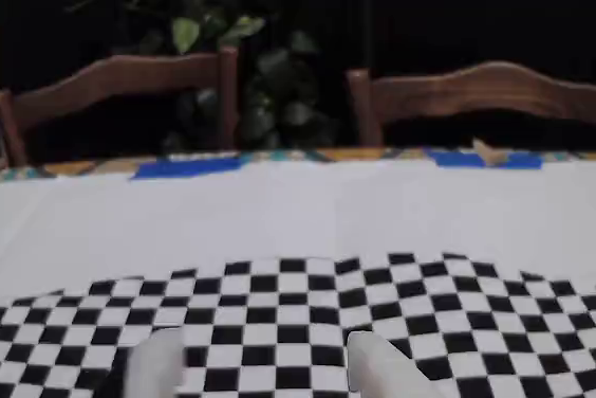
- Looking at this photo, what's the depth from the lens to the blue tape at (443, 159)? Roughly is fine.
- It's about 602 mm away.
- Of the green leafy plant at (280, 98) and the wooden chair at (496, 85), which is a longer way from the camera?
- The green leafy plant, it's more distant.
